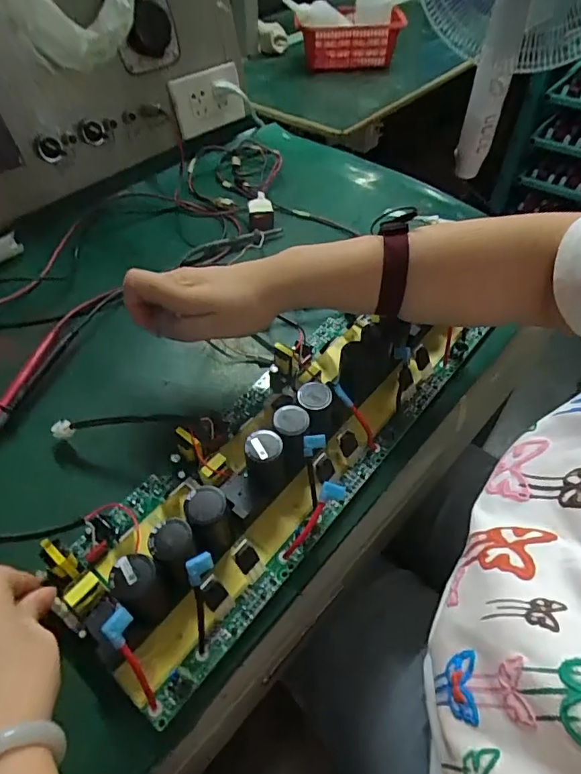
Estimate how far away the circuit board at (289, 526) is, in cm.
39.9
